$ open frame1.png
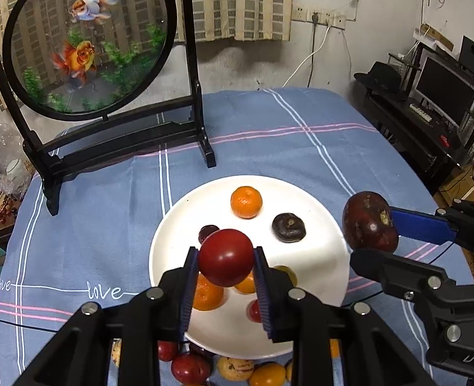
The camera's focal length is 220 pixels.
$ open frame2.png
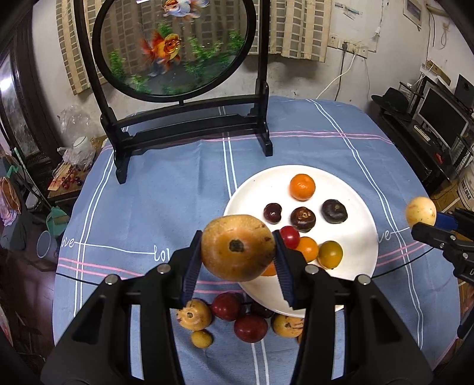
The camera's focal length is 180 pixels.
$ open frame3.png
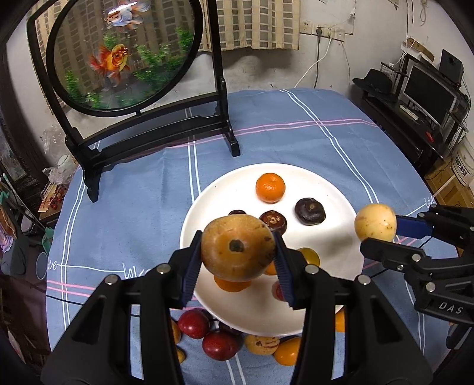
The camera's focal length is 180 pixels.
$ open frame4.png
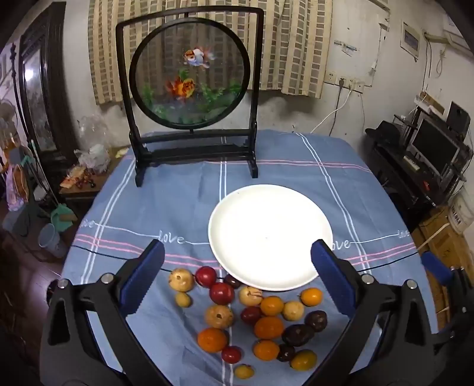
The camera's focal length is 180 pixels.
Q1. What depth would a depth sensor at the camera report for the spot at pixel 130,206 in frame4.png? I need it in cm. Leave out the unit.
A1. 40.9

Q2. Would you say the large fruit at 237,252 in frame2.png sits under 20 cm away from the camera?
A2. Yes.

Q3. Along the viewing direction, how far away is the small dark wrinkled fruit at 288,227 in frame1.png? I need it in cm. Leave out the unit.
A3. 28.7

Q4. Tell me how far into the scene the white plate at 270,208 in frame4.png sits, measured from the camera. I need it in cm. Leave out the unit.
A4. 41.7

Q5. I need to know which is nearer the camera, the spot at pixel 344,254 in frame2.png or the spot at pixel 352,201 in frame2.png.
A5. spot at pixel 344,254 in frame2.png

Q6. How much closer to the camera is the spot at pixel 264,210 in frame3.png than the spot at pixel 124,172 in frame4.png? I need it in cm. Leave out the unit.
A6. 21.8

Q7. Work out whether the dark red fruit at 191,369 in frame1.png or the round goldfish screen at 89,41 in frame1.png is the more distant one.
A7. round goldfish screen

